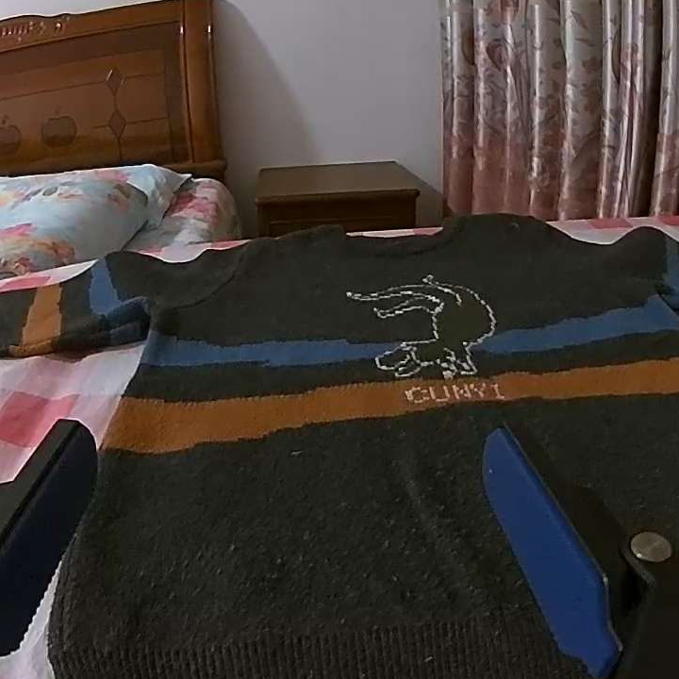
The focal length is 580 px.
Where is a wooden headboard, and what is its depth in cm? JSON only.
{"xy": [30, 92], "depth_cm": 171.1}
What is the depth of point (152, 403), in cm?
34.7
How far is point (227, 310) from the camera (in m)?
0.457
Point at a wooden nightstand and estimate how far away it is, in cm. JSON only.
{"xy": [324, 195], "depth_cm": 158.7}
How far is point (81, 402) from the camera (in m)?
0.363
